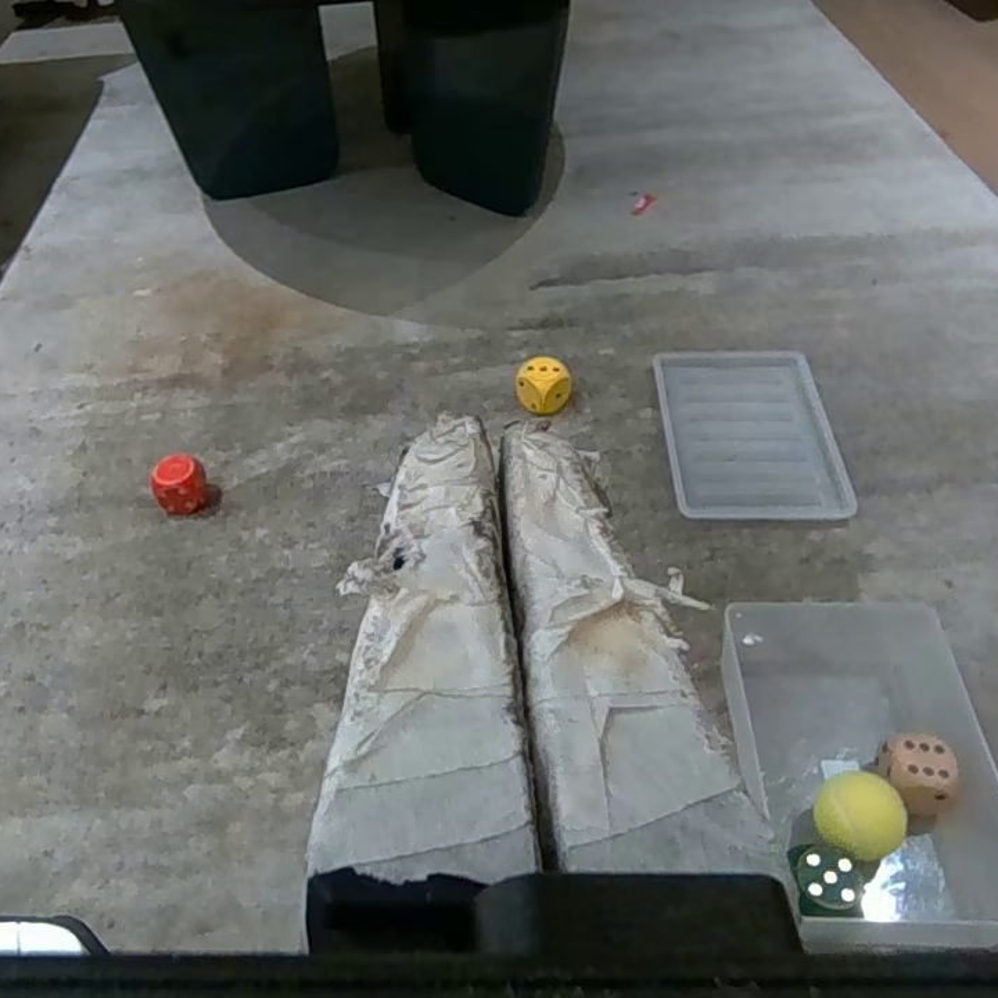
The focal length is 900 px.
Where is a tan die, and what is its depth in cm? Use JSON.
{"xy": [918, 772], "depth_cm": 70.3}
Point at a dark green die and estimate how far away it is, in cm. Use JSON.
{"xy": [828, 878], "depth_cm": 65.5}
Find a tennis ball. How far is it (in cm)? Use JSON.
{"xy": [860, 815], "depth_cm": 68.2}
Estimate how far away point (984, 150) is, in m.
1.460
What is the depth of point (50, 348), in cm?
126.0
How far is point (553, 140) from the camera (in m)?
1.564
